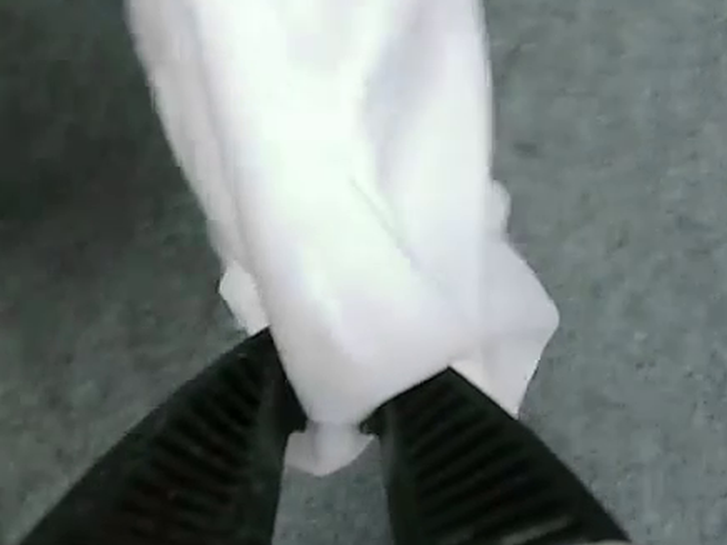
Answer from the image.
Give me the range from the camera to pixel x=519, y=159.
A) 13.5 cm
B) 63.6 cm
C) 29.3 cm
C
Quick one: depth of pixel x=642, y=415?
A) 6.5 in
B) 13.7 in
B
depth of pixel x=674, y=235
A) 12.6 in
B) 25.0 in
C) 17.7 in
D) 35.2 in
A
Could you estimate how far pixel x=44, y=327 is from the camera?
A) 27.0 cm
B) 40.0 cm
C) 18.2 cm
A
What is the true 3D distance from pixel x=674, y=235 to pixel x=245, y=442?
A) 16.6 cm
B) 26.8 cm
B
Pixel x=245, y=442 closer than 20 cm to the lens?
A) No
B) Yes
B
